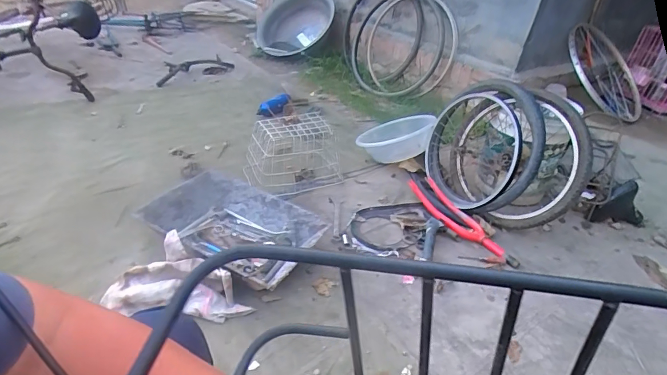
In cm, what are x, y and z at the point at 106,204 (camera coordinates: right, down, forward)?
(-74.1, 5.7, 132.8)

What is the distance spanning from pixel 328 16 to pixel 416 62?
0.579 meters

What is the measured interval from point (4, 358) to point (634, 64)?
107.26 inches

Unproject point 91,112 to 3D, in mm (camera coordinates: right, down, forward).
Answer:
(-1077, -335, 1813)

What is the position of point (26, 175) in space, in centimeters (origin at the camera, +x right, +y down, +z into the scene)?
(-96.4, -3.7, 128.1)

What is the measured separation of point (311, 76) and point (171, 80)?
2.516 ft

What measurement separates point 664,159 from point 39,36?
312.9 cm

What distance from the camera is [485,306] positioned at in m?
1.108

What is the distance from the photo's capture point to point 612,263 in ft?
4.284

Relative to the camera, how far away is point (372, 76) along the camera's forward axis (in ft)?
7.851

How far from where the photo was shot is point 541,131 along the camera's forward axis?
121.2cm

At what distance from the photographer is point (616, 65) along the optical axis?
201.2cm

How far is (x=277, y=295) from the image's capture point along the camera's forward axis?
3.584ft

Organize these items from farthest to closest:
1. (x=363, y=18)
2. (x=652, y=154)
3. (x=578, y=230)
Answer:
(x=363, y=18) > (x=652, y=154) > (x=578, y=230)

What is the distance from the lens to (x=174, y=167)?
153.2 centimetres

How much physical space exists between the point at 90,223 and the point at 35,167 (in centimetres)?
27.0

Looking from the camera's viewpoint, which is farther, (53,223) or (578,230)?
(578,230)

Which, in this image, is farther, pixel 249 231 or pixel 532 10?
pixel 532 10

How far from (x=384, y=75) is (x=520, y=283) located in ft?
7.440

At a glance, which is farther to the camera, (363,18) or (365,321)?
(363,18)

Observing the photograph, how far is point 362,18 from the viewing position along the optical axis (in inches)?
84.74

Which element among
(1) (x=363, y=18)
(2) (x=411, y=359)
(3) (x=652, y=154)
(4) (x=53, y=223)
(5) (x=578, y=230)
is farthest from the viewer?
(1) (x=363, y=18)

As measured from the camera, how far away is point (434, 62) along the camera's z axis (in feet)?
6.562
